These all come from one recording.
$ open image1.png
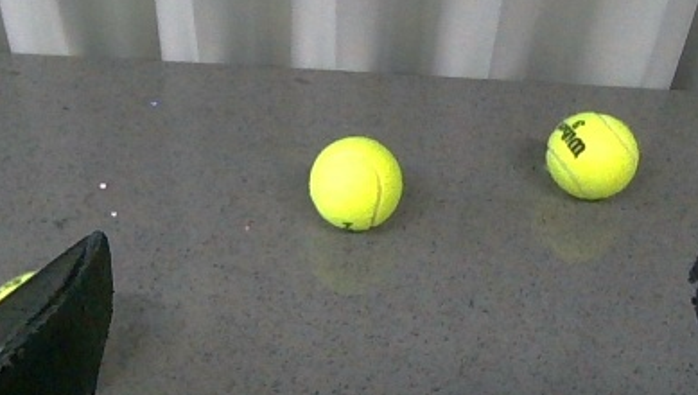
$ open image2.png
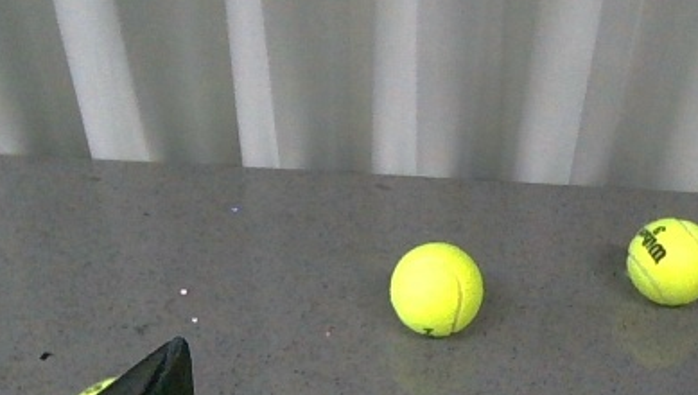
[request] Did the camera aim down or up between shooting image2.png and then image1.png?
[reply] Down.
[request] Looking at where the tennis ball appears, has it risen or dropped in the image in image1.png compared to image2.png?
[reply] Risen.
